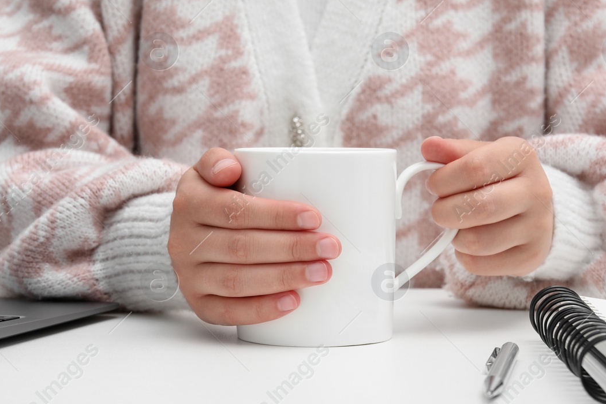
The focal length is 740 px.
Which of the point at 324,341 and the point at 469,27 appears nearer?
the point at 324,341

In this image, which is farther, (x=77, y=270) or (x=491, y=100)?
(x=491, y=100)

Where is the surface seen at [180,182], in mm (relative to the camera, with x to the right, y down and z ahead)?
(-94, -15, 562)

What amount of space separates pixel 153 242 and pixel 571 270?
36cm

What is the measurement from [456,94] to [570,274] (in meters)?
0.26

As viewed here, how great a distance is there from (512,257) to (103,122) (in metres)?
0.50

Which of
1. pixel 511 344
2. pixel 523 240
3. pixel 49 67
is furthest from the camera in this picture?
pixel 49 67

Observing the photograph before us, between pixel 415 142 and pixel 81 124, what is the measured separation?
0.37 m

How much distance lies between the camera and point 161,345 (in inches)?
20.1

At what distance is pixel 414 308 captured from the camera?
0.66m

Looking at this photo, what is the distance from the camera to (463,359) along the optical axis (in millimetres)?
466

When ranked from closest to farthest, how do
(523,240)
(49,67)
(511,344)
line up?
(511,344) → (523,240) → (49,67)

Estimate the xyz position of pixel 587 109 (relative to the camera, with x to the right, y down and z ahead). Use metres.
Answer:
(0.30, -0.10, 0.78)

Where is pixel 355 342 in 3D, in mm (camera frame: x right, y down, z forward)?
(35, 94, 504)

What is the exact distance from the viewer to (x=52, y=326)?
56 centimetres

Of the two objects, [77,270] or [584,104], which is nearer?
[77,270]

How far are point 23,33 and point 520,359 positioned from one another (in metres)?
0.63

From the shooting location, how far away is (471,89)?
84 centimetres

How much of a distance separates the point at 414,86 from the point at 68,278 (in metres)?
0.42

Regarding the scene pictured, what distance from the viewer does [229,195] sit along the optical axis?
0.51 m

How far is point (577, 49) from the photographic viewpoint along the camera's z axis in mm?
807

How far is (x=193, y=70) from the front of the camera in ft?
2.72

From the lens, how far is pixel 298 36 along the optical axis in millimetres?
812
